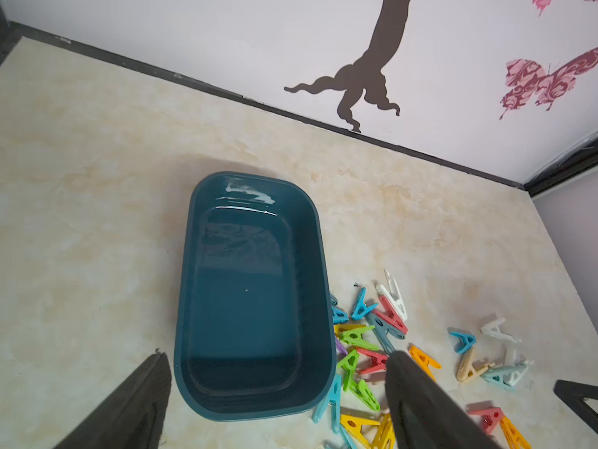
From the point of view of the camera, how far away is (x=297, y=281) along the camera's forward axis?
381mm

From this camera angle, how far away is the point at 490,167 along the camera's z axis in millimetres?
774

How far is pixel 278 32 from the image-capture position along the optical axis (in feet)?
1.452

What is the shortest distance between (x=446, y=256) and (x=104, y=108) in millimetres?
610

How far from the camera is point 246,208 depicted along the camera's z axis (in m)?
0.393

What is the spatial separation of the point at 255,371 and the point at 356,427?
132 millimetres

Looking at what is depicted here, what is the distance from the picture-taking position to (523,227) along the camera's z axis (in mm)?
688

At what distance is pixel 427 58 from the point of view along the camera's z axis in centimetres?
51.1

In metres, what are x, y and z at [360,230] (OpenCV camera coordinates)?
(0.100, 0.008, 0.481)

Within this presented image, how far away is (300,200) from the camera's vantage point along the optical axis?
1.255 feet

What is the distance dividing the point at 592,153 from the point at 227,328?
0.932 metres

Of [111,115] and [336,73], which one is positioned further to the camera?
[336,73]

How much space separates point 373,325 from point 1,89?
577 mm

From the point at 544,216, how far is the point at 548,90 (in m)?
0.366

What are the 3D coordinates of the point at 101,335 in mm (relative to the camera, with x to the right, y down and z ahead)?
(-203, 106, 270)

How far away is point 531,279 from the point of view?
613 millimetres

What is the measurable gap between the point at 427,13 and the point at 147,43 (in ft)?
1.477

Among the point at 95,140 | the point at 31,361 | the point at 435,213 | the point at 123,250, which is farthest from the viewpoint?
the point at 435,213

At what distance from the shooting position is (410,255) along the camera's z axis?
50.2 centimetres

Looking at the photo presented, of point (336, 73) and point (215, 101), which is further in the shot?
point (336, 73)

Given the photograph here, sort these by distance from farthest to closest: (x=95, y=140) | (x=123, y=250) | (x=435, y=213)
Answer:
(x=435, y=213), (x=95, y=140), (x=123, y=250)

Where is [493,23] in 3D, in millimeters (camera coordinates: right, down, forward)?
(313, -306, 477)

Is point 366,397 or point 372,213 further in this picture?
point 372,213
